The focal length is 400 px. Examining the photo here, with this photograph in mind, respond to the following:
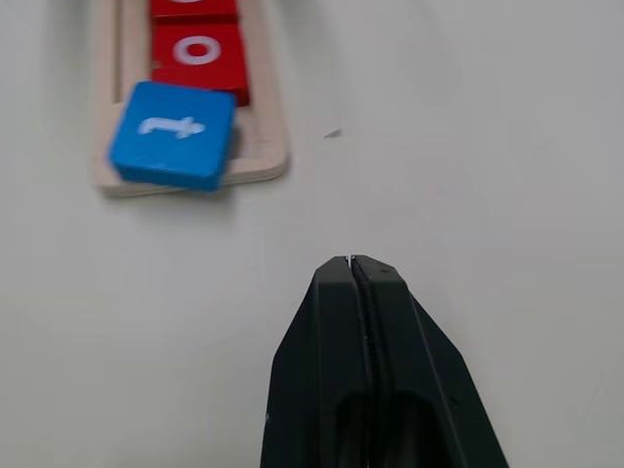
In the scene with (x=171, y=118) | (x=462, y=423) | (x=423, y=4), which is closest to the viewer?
(x=462, y=423)

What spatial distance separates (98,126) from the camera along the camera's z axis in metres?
0.130

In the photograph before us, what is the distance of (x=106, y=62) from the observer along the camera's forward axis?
0.460ft

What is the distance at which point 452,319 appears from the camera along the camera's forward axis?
0.121m

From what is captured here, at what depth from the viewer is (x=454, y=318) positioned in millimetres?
122

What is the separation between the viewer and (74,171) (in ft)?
0.412

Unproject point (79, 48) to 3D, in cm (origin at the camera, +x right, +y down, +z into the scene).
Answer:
(-8.5, -6.7, 14.4)

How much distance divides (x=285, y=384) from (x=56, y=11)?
166 millimetres

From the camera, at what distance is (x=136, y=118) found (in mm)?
121

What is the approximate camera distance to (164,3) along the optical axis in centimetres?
14.8

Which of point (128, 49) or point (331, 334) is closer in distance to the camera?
point (331, 334)

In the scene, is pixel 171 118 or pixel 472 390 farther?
pixel 171 118

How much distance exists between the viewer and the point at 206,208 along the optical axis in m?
0.126

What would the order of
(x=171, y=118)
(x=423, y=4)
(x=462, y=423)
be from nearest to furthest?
1. (x=462, y=423)
2. (x=171, y=118)
3. (x=423, y=4)

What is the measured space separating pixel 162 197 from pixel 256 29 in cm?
7.7

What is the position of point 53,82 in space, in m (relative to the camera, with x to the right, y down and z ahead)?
(-0.090, -0.053, 0.138)

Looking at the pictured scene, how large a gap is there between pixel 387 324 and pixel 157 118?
9.5 cm

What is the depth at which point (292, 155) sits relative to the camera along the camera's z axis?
13.6cm

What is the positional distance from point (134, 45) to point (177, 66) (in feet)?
0.068

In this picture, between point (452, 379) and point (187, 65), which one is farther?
point (187, 65)

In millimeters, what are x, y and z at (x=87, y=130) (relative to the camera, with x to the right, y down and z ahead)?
(-74, -34, 132)

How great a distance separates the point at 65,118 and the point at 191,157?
5.2 cm
